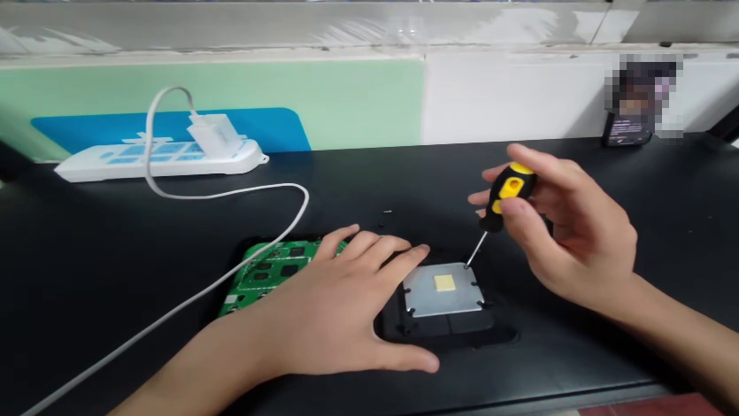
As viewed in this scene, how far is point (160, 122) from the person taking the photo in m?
0.440

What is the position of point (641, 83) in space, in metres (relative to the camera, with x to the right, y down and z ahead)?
(0.375, -0.226, 0.313)

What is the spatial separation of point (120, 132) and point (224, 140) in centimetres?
18.6

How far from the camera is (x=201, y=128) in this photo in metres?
0.353

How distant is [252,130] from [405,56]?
10.49 inches

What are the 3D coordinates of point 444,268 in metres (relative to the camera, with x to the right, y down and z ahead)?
(0.071, 0.073, 0.267)

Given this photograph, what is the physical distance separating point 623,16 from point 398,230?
501mm

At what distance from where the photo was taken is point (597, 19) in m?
0.309

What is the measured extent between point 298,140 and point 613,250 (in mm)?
428

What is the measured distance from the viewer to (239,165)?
404mm

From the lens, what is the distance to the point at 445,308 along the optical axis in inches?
9.58

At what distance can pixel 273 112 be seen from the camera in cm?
40.0

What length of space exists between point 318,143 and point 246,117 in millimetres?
110

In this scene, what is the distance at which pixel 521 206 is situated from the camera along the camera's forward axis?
0.500 feet

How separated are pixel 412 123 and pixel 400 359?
14.45 inches

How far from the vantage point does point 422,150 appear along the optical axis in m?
0.441

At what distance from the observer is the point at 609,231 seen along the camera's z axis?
0.441 ft

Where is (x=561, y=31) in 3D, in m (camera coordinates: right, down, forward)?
(0.273, -0.333, 0.324)
